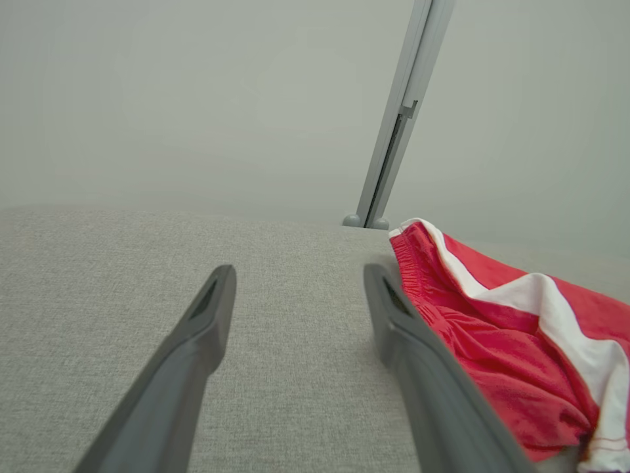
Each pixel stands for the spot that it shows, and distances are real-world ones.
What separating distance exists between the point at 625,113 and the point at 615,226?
0.33 meters

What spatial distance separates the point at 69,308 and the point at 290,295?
0.534 feet

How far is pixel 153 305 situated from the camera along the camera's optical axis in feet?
0.77

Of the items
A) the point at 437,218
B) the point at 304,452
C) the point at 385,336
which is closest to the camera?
the point at 385,336

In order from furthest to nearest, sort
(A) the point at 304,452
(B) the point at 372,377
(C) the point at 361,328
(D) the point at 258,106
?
(D) the point at 258,106 → (C) the point at 361,328 → (B) the point at 372,377 → (A) the point at 304,452

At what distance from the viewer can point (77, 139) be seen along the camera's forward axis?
61.5 centimetres

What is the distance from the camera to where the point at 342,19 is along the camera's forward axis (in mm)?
574

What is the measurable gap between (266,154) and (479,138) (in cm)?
46.1

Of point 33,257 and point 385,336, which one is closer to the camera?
point 385,336

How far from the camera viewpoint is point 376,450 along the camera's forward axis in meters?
0.17

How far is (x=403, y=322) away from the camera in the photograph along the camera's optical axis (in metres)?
0.08

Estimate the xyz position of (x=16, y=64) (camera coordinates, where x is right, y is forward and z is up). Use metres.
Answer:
(-0.520, 0.537, 0.302)

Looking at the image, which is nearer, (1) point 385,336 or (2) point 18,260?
(1) point 385,336

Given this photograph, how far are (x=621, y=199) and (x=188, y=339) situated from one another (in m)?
1.13

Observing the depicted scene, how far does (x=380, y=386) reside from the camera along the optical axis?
0.676 feet

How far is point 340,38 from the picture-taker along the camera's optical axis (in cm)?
58.8

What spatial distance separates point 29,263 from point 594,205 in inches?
44.31

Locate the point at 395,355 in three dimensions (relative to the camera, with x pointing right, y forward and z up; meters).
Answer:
(0.020, 0.078, -0.029)

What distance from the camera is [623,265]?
0.50 metres

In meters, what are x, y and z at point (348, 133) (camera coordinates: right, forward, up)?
(0.068, 0.678, 0.212)

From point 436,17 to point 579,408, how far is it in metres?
0.64

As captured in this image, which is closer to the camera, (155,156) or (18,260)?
(18,260)

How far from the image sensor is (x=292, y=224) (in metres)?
0.42
